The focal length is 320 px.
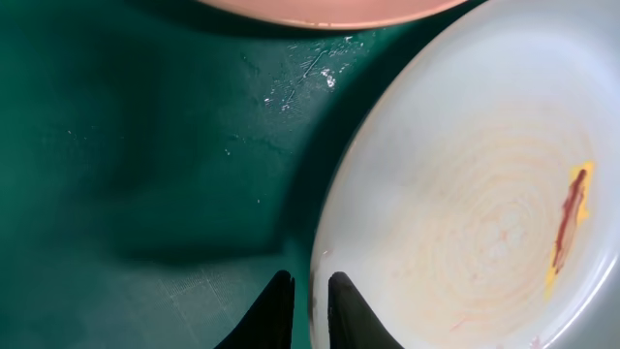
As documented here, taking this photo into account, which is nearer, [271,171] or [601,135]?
[271,171]

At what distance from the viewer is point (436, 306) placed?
0.135 metres

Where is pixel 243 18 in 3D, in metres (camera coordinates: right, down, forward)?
(-0.019, -0.044, 0.088)

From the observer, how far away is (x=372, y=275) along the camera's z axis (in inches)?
4.64

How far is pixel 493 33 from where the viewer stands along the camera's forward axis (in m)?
0.106

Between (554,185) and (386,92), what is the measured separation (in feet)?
0.309

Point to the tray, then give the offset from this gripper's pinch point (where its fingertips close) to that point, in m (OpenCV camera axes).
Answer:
(145,145), offset (-0.046, -0.042, -0.007)

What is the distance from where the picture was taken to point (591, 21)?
0.115 meters

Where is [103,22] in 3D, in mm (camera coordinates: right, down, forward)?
(-53, -39, 79)

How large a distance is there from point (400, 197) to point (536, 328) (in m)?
0.125

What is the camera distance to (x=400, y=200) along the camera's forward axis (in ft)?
0.372

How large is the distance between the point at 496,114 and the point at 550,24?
36 mm

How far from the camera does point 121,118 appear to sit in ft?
0.278

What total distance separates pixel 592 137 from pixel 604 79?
2.4 centimetres

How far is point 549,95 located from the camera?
0.121 m

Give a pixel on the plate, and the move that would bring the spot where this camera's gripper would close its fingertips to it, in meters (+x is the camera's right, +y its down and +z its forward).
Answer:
(466, 194), offset (0.061, -0.026, 0.027)

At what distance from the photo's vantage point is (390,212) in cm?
11.4

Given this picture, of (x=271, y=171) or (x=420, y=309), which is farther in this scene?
(x=420, y=309)
